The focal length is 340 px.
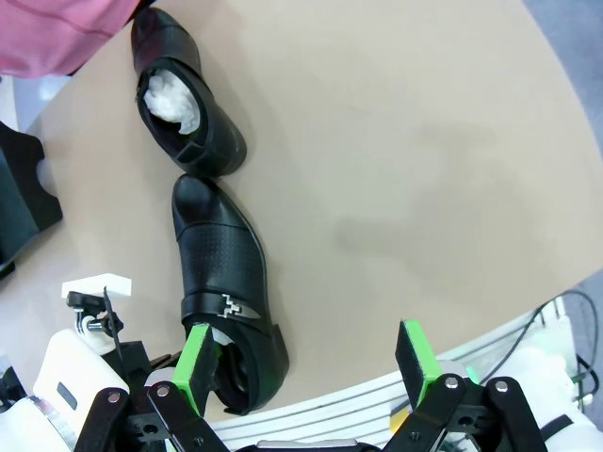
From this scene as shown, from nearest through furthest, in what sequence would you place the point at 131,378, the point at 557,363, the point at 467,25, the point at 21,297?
the point at 131,378 < the point at 467,25 < the point at 557,363 < the point at 21,297

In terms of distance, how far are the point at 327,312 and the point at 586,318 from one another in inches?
18.51

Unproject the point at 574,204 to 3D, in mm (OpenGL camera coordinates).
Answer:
(318, 33, -308)

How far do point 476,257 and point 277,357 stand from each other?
0.246m

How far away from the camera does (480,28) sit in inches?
12.09

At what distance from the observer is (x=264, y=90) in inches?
14.61

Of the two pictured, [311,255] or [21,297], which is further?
[21,297]

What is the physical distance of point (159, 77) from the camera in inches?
12.40

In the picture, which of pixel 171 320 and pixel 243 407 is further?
pixel 171 320

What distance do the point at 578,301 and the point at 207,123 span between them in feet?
2.027

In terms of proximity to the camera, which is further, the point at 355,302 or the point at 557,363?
the point at 557,363

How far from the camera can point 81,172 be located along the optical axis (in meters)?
0.446

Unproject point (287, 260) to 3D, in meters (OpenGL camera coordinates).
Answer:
(-0.016, -0.031, -0.390)

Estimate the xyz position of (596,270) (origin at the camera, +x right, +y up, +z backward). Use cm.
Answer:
(36.5, -4.7, -30.7)

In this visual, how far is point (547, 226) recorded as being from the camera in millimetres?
319

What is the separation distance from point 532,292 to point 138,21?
0.609 metres

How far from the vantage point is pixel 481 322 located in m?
0.350

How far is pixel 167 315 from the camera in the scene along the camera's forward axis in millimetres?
439

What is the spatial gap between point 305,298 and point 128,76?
0.389 m

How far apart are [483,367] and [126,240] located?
1.887 feet

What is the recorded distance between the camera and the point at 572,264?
31.6cm

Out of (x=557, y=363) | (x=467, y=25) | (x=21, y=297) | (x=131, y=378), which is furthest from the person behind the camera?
(x=21, y=297)

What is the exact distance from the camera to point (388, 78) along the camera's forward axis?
0.340 metres
